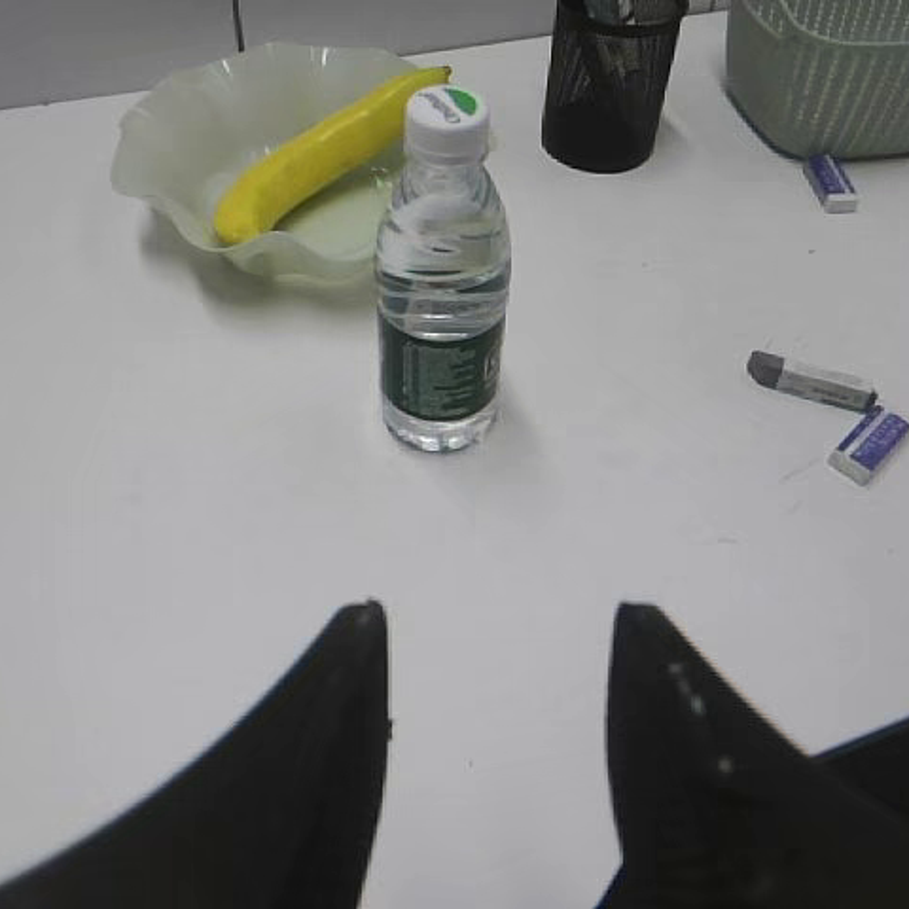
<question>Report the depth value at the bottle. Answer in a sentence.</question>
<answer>The distance between the camera and the bottle comes out to 374 millimeters.</answer>
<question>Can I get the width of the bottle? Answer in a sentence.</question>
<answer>The breadth of the bottle is about 55 millimeters.</answer>
